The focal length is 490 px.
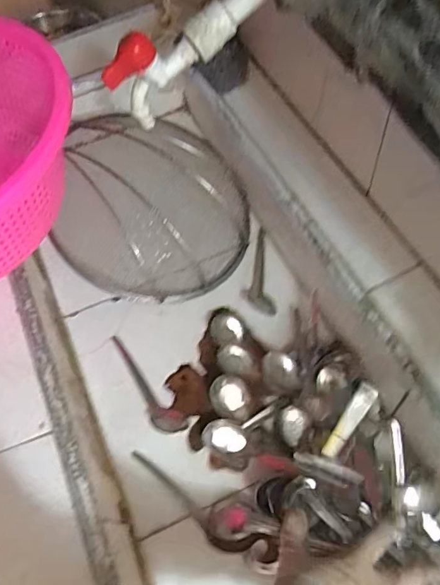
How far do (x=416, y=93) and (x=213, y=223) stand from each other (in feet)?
1.36

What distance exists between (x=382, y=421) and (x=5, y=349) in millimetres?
417

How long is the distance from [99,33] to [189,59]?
356 millimetres

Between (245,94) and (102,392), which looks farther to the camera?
(245,94)

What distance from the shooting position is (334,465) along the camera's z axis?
0.52m

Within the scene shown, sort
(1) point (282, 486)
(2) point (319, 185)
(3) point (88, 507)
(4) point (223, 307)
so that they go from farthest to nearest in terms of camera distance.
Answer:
(4) point (223, 307)
(2) point (319, 185)
(1) point (282, 486)
(3) point (88, 507)

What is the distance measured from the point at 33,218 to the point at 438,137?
38.9cm

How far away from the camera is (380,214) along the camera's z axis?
0.56 m

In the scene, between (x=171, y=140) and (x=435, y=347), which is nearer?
(x=435, y=347)

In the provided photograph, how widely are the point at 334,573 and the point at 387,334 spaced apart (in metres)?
0.22

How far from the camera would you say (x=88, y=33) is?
760mm

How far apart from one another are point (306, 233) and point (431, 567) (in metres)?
0.35

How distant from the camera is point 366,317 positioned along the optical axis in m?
0.51

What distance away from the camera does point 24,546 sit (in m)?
0.43

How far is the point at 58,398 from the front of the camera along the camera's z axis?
501 millimetres

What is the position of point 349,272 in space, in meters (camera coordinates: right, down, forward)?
(0.140, -0.022, 0.538)

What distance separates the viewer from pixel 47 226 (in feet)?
1.89

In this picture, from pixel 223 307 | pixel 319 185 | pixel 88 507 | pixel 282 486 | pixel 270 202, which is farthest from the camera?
pixel 270 202

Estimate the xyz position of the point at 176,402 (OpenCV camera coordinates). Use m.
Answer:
(-0.053, 0.134, 0.598)

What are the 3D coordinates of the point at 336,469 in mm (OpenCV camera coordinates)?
(120, 185, 514)

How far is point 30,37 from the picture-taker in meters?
0.56

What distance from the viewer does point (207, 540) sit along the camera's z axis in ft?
1.69

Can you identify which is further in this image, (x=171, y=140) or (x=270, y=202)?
(x=270, y=202)
